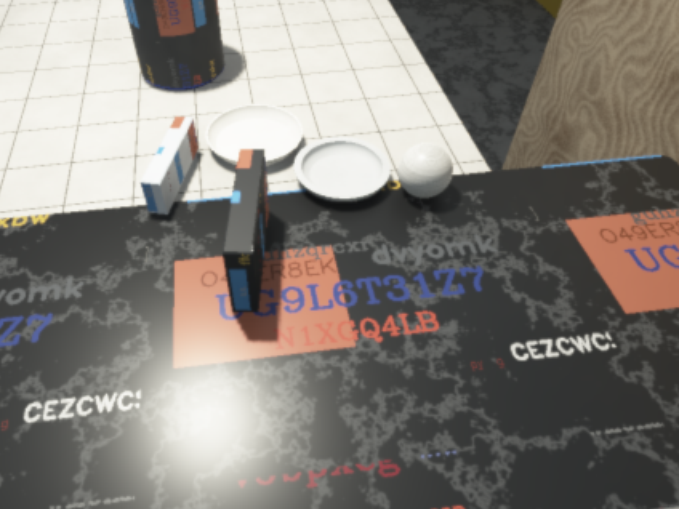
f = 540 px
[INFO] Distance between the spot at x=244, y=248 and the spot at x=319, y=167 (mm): 139 millimetres
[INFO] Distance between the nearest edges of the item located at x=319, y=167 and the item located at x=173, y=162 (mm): 76 millimetres
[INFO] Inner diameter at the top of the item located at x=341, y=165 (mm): 57 millimetres
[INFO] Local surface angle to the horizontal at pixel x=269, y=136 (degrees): 0 degrees
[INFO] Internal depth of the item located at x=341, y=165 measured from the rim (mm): 8 millimetres
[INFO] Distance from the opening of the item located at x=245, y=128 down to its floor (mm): 9 millimetres
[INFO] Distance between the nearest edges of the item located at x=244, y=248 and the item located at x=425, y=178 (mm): 88 millimetres
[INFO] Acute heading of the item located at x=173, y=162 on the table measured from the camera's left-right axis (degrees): 83 degrees
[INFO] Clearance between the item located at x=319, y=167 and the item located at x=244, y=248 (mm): 27 millimetres
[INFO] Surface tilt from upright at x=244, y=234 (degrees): 89 degrees
